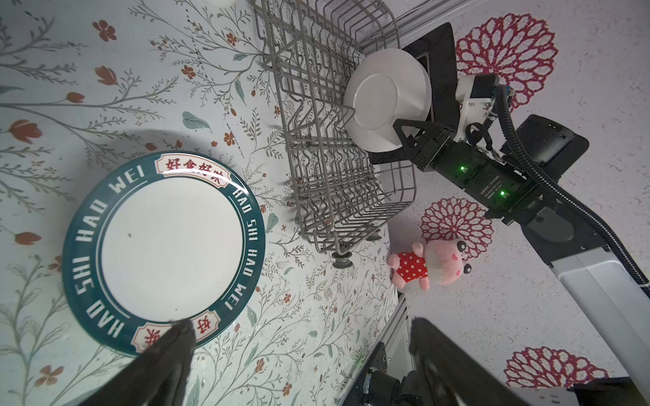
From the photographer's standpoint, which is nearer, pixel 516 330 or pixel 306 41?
pixel 306 41

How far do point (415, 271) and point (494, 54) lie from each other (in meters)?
0.52

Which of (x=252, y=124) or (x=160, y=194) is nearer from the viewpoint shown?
(x=160, y=194)

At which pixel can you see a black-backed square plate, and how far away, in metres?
(442, 70), 0.407 metres

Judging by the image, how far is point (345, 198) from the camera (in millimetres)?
465

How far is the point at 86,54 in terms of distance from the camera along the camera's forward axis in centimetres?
19.1

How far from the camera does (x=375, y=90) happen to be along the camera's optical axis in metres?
0.44

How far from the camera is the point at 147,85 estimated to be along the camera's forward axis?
8.77 inches

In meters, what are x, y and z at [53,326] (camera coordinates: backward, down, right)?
(-0.168, 0.088, -0.190)

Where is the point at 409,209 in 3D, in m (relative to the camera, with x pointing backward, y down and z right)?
(-0.685, 0.023, 0.303)

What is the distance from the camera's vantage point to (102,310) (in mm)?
171

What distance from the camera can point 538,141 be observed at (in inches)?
10.92

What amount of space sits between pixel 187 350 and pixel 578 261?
39.7 cm

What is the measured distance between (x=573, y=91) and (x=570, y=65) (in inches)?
1.89

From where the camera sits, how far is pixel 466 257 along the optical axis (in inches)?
24.33

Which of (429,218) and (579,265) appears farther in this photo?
(429,218)

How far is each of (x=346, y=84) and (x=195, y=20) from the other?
0.34 metres

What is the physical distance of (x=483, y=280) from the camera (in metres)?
0.60
